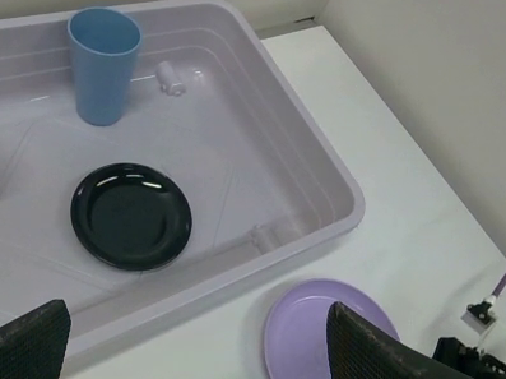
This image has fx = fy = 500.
> If the frame stays fixed, which way must the picture move to put the blue cup in the centre, left or right? Format: JSON
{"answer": "right"}
> Pushing it away from the image centre, which direction does the blue cup go: right or left? Format: JSON
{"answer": "left"}
